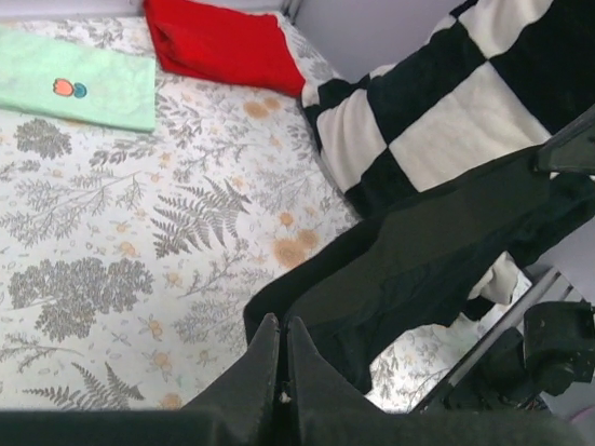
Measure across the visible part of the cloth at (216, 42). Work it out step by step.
Physical size ~ 23.7 cm
Edge pixels: (150, 29), (292, 57)
Apparent size = sqrt((292 - 150)**2 + (57 - 29)**2) = 145 px
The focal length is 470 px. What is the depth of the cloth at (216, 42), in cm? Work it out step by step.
Distance = focal length * physical size / apparent size = 470 * 23.7 / 145 = 76.8 cm
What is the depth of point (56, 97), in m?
0.563
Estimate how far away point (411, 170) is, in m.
0.580
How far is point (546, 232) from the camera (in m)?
0.612
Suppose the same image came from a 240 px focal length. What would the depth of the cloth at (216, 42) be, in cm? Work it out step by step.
Distance = focal length * physical size / apparent size = 240 * 23.7 / 145 = 39.2 cm
